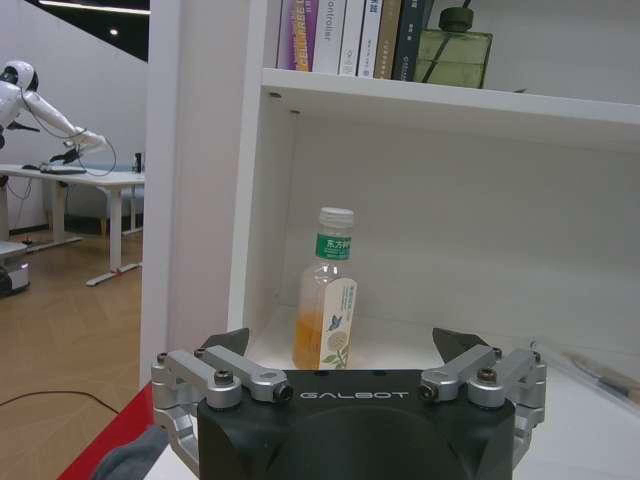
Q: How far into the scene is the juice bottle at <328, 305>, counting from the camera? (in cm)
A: It's roughly 45.2 centimetres from the lens.
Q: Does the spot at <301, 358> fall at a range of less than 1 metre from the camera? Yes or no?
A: Yes
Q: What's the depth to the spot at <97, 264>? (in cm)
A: It's about 318.4 centimetres away.
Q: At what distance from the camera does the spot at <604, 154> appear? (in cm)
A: I'd estimate 60.6 centimetres.
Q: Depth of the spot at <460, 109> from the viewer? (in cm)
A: Its depth is about 42.0 centimetres.
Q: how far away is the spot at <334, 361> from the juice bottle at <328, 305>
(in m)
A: Looks like 0.075 metres.
